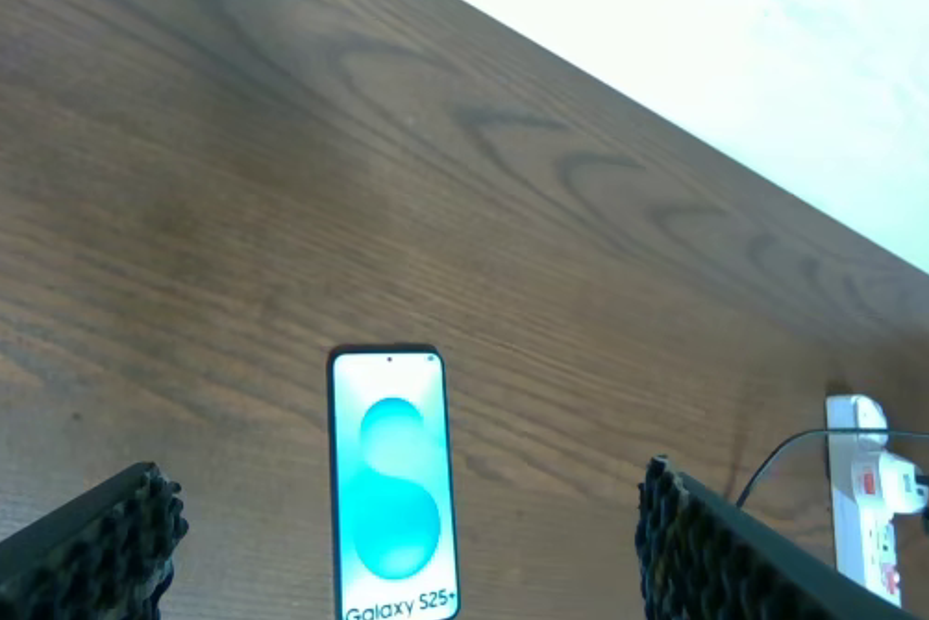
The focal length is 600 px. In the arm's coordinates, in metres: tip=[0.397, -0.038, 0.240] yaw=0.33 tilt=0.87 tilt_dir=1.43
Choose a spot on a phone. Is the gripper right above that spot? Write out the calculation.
Phone: pixel (385, 380)
Spot straight below the gripper: (176, 478)
Offset right in the image ≈ 0.110 m
Offset up in the image ≈ 0.058 m
Image right, in the arm's axes = (cos(yaw), sin(yaw)) = (cos(0.33), sin(0.33)) = (0.946, 0.324)
Image up, in the arm's axes = (-sin(yaw), cos(yaw)) = (-0.324, 0.946)
Move = offset right · image right + offset up · image up = 0.110 · (0.946, 0.324) + 0.058 · (-0.324, 0.946) = (0.085, 0.091) m
Target = tip + move = (0.397, -0.038) + (0.085, 0.091) = (0.482, 0.053) m
Distance to move = √(0.085² + 0.091²) = 0.125 m
Lined up (within 0.02 m)? 0.125 ≥ 0.02, so no
